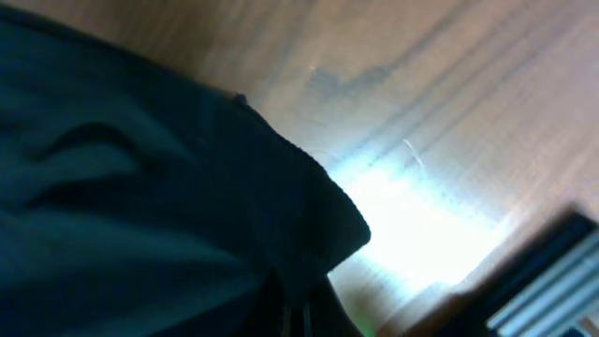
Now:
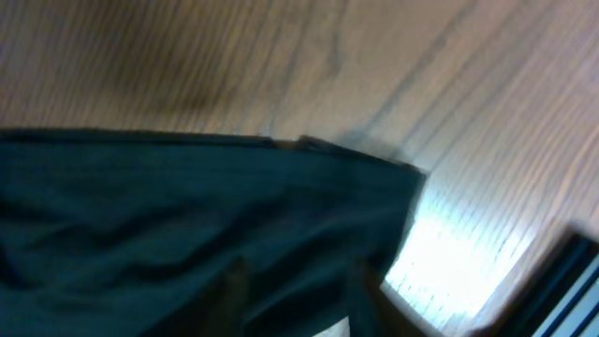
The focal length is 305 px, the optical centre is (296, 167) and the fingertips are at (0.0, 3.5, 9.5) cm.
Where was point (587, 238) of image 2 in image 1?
[586, 218]
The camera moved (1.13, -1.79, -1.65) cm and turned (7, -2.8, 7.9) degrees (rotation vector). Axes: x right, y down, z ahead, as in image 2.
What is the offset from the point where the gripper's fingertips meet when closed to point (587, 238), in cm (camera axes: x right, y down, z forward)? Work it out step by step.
Match in image 1: (586, 218)
Lens distortion: small
With the camera's turn undone = (586, 218) rotated by (-7, 2.8, -7.9) degrees = (630, 216)
Disparity in x = 630 − 587 = 43 px
Pixels from centre = 630 − 296 = 334 px
Depth = (focal length × move right − pixels from centre × move ahead) / disparity = (305 × 1.13 − 334 × (-1.65)) / 43 = (344.65 − (-551.1)) / 43 = 895.75 / 43 = 20.8 cm
Right of the camera ≈ 20.1 cm
Down from the camera ≈ 4.9 cm
Offset = (right, down, depth) − fingertips = (20.1, 4.9, 20.8) − (0.0, 3.5, 9.5) = (20.1, 1.4, 11.3) cm
Would the fingertips close on that exact spot? no
